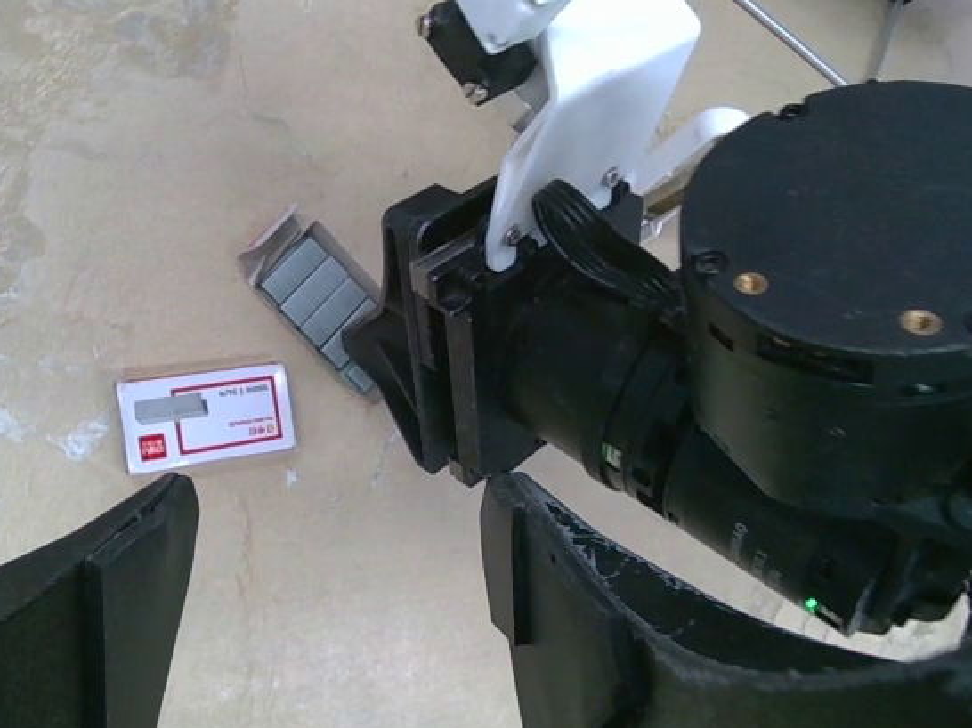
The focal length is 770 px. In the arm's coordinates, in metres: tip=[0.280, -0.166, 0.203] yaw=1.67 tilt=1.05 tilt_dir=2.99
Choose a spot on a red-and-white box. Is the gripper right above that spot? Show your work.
Red-and-white box: pixel (202, 417)
Going straight down, the gripper lands at: (192, 491)
Error right in the image ~ 0.000 m
Error up in the image ~ 0.029 m
Image right, in the arm's axes = (cos(yaw), sin(yaw)) = (cos(1.67), sin(1.67)) = (-0.099, 0.995)
Image up, in the arm's axes = (-sin(yaw), cos(yaw)) = (-0.995, -0.099)
Move = error right * image right + error up * image up = 0.000 * (-0.099, 0.995) + 0.029 * (-0.995, -0.099) = (-0.029, -0.003) m
Goal = tip + move = (0.280, -0.166) + (-0.029, -0.003) = (0.251, -0.169) m
Length of the move = sqrt((-0.029)**2 + (-0.003)**2) = 0.029 m
Lined up (within 0.02 m)? 0.029 >= 0.02, so no
